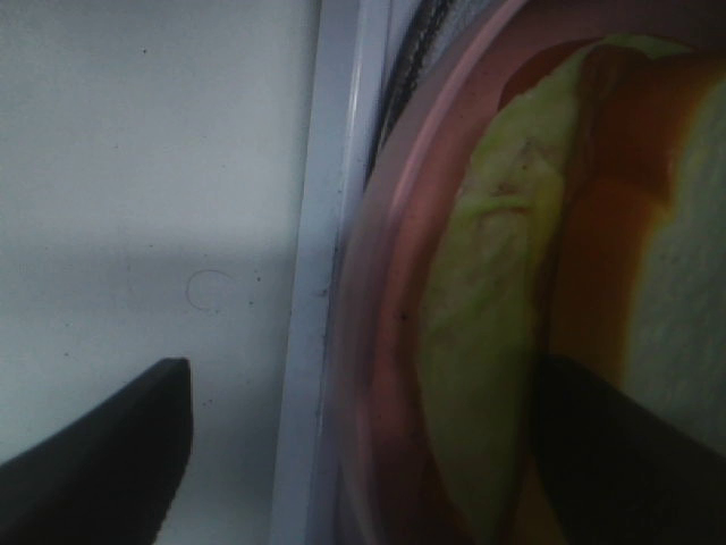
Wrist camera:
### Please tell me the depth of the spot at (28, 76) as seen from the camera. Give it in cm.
~15.4 centimetres

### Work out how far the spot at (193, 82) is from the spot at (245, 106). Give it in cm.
~1.7 centimetres

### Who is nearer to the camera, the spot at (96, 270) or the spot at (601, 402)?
the spot at (601, 402)

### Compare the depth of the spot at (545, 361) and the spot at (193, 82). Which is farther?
the spot at (193, 82)

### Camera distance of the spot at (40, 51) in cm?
~15.4 centimetres

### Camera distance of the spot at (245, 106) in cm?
~17.7 centimetres

